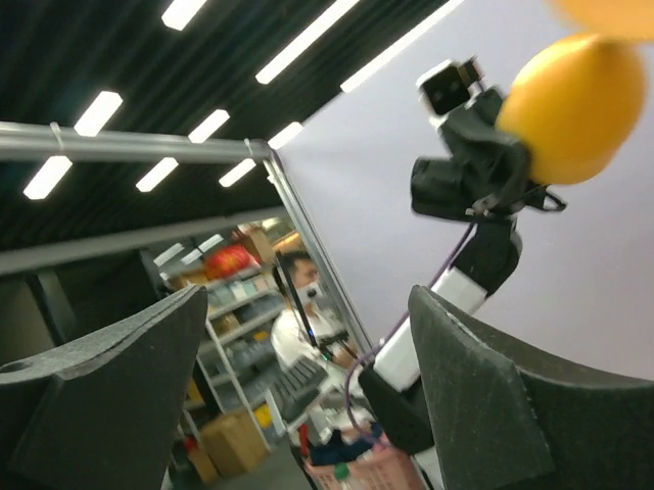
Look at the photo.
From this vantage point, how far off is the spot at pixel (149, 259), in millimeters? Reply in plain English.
From the viewpoint of this photo, the spot at pixel (149, 259) is 4162 mm away.
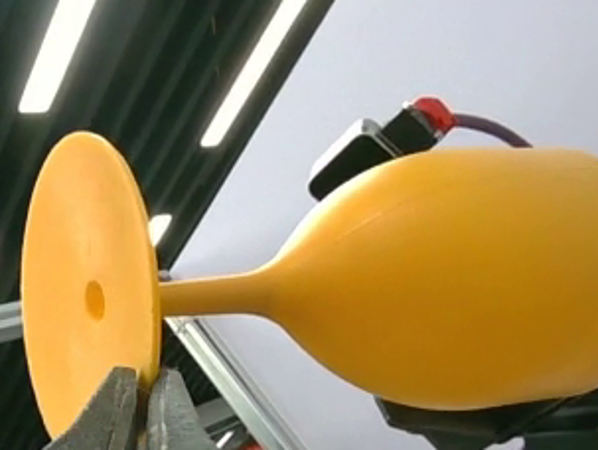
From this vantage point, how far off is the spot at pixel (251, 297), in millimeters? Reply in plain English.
From the viewpoint of this photo, the spot at pixel (251, 297) is 155 mm away.
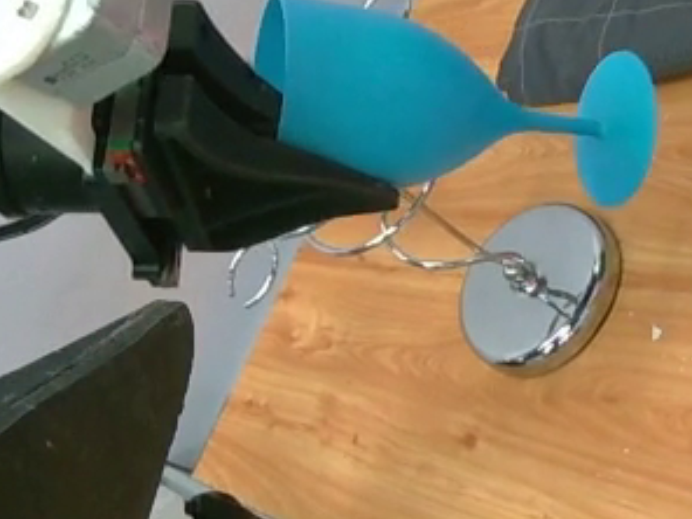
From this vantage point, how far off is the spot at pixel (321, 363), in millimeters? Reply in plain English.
From the viewpoint of this photo, the spot at pixel (321, 363) is 895 mm away.
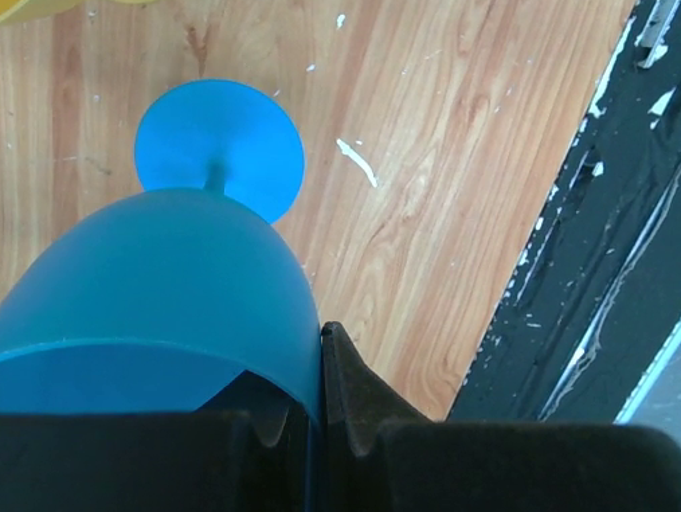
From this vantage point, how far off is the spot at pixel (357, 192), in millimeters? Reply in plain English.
From the viewpoint of this photo, the spot at pixel (357, 192) is 294 mm away.
